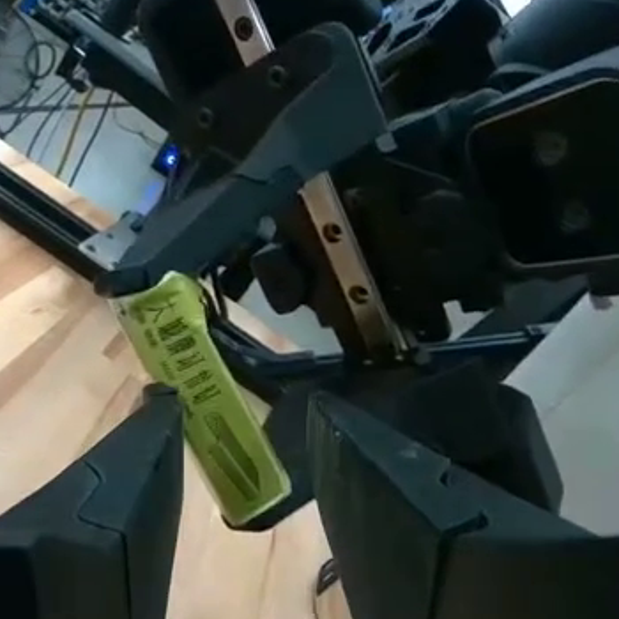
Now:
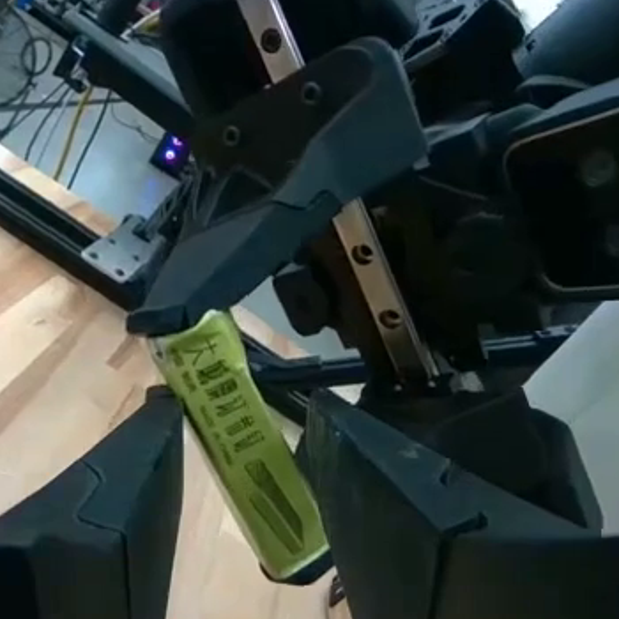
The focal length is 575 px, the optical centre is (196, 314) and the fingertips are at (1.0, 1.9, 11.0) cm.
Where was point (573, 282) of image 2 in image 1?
[533, 258]
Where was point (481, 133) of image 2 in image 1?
[445, 116]
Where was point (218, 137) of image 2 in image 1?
[193, 119]
